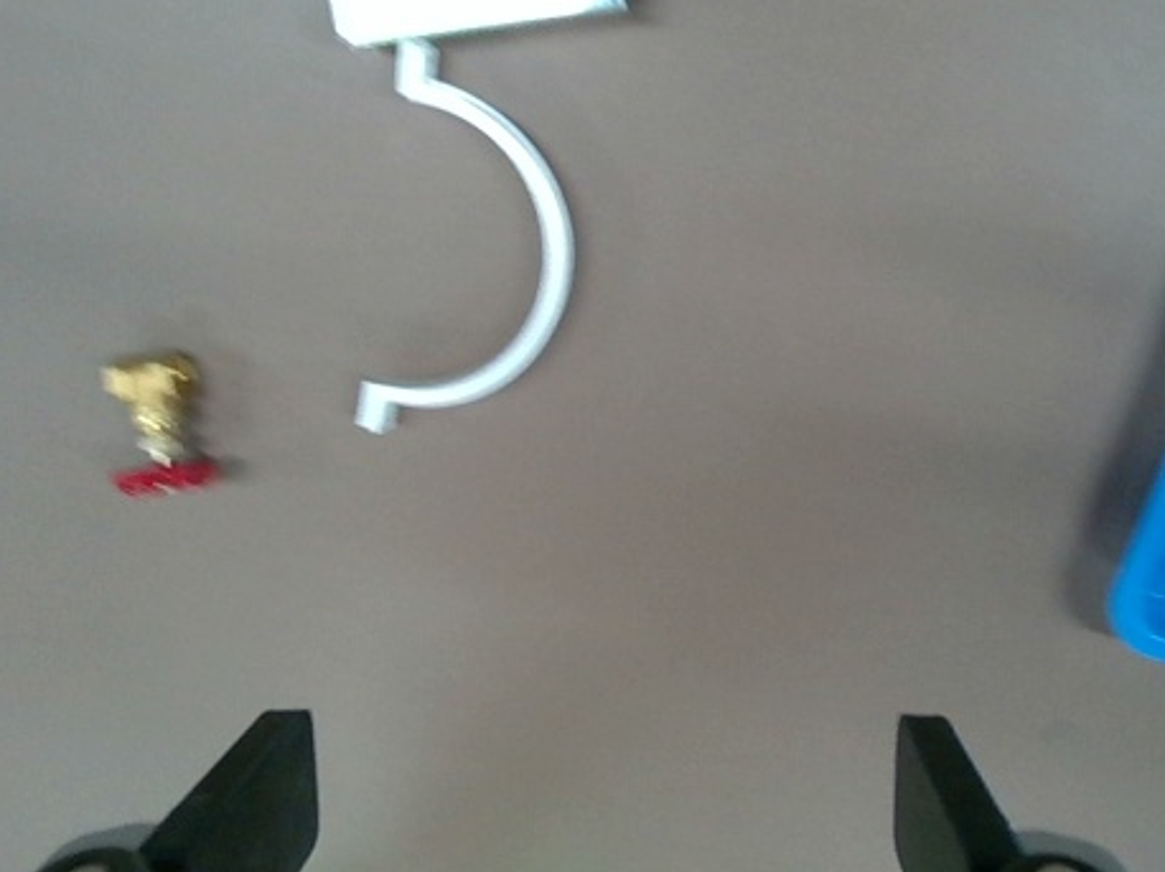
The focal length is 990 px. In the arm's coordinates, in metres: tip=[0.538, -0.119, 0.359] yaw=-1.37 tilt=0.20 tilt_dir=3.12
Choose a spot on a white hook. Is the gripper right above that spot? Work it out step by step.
White hook: at (418, 80)
Where the gripper would land: (677, 320)
Gap right in the image ≈ -0.121 m
Gap up in the image ≈ 0.122 m
Image right, in the arm's axes = (cos(yaw), sin(yaw)) = (cos(-1.37), sin(-1.37)) = (0.199, -0.980)
Image up, in the arm's axes = (-sin(yaw), cos(yaw)) = (0.980, 0.199)
Move = gap right × image right + gap up × image up = -0.121 × (0.199, -0.980) + 0.122 × (0.980, 0.199) = (0.095, 0.143) m
Target = tip + move = (0.538, -0.119) + (0.095, 0.143) = (0.633, 0.024) m
Length of the move = √(0.095² + 0.143²) = 0.172 m
Lined up (within 0.02 m)? 0.172 ≥ 0.02, so no
